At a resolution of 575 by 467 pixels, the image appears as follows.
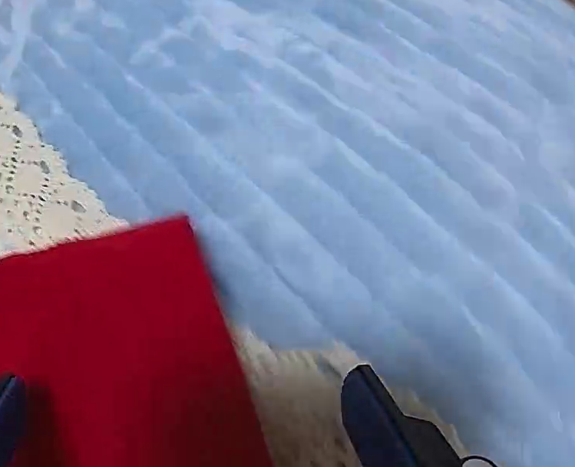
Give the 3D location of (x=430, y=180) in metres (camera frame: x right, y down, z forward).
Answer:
(0.056, -0.020, 0.176)

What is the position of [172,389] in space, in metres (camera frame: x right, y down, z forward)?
(-0.034, 0.048, 0.136)

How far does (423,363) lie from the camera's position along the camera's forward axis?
0.475 ft

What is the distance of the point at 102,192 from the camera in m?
0.187

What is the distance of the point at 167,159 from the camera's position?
0.632 feet

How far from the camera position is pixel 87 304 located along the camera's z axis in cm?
14.7

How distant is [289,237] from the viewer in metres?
0.169

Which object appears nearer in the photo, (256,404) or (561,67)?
(256,404)

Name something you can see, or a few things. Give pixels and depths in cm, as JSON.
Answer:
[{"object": "blue quilt", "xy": [417, 120], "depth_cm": 19.0}]

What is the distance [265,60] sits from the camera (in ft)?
0.710

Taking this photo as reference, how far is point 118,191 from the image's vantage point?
18.6cm

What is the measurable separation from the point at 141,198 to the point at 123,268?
0.125 ft

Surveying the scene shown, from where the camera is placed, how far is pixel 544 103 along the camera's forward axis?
0.191m

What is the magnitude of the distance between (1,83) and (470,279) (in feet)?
0.905

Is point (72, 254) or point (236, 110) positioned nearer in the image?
point (72, 254)

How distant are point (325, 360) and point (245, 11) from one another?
0.188 metres

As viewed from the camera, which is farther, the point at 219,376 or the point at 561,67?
the point at 561,67

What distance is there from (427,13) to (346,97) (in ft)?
0.261
